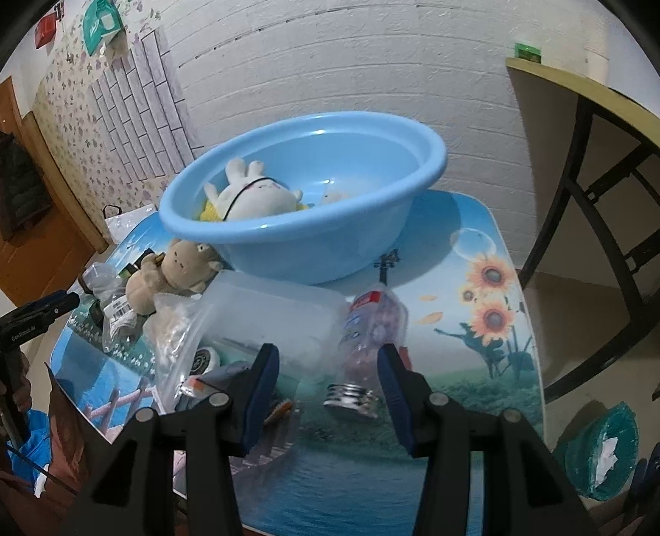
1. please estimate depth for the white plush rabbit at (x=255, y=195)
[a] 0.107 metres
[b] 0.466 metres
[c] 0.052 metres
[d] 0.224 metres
d
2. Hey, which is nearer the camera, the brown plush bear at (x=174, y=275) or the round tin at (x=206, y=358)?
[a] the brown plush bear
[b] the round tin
b
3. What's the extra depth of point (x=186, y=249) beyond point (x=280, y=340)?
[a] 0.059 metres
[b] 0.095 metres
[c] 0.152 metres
a
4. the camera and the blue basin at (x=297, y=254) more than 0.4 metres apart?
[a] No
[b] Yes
a
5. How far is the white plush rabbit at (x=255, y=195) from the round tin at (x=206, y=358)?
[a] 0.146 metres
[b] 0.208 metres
a
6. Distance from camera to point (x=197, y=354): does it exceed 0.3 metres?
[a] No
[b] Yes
a
